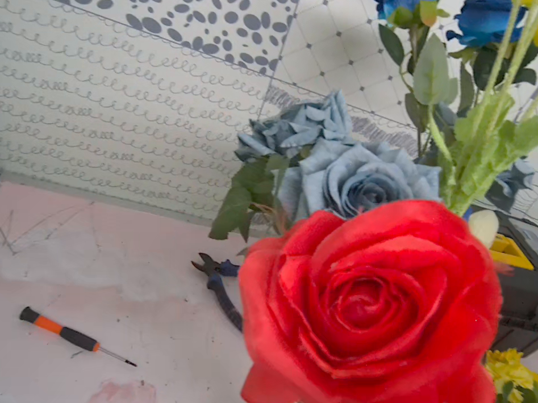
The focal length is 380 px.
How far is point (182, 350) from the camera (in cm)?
49.6
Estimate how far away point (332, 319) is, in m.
0.115
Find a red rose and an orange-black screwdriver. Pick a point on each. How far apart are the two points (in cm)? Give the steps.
Red rose: at (369, 294), depth ~ 11.7 cm
Orange-black screwdriver: at (28, 315), depth ~ 44.4 cm
Gap in the image plane ~ 32.8 cm
Depth gap = 44.4 - 11.7 = 32.7 cm
Distance = sqrt(gap in the image plane**2 + depth gap**2) = sqrt(32.8**2 + 32.7**2) = 46.3 cm
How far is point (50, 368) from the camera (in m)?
0.425
